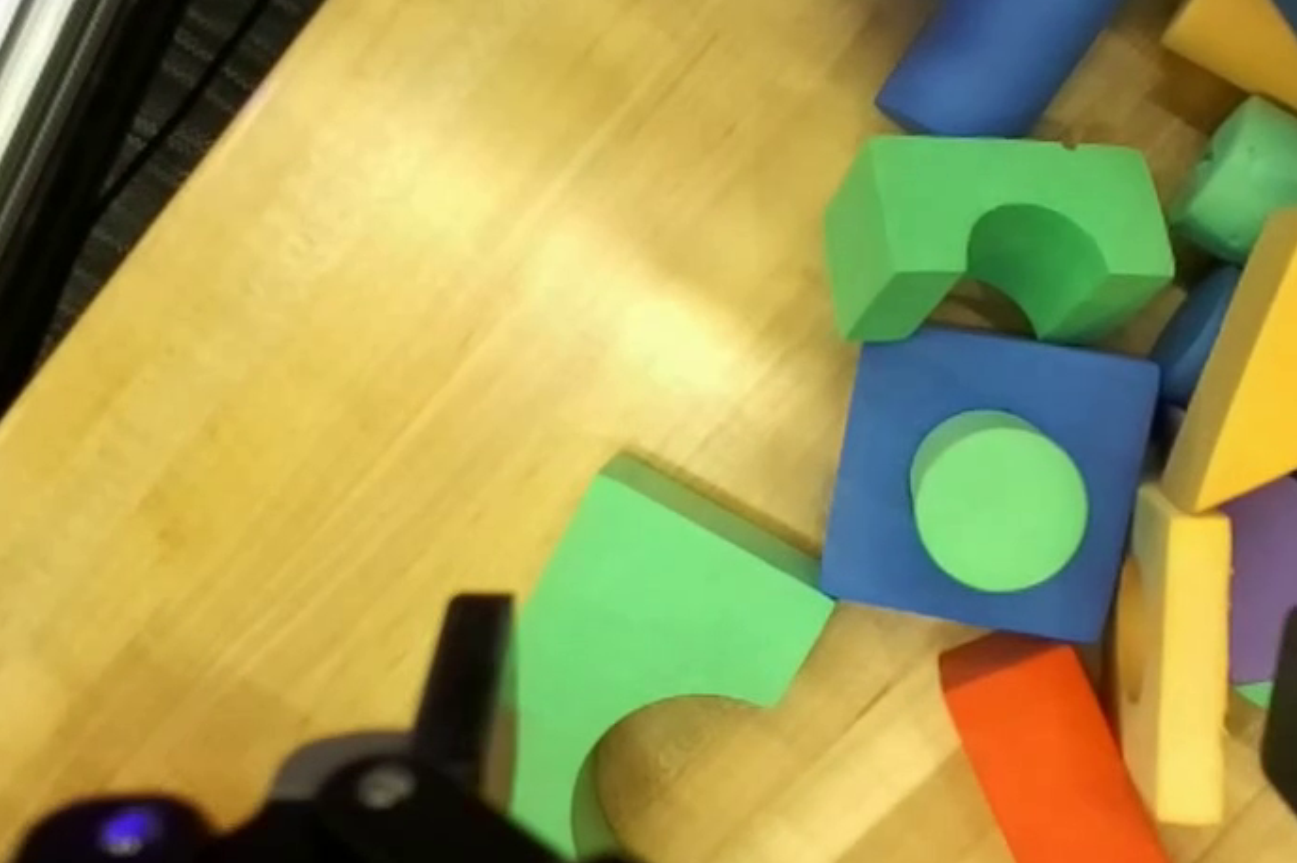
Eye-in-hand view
Question: Ignore everything else; how wide is the green cylinder?
Answer: 4.0 cm

Question: Who's farther from the camera here, the blue square block at (883, 449) or the tabletop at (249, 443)?
Answer: the tabletop

Question: Figure out whether the green cylinder or the red block at (1077, 816) is nearer the camera.
Answer: the green cylinder

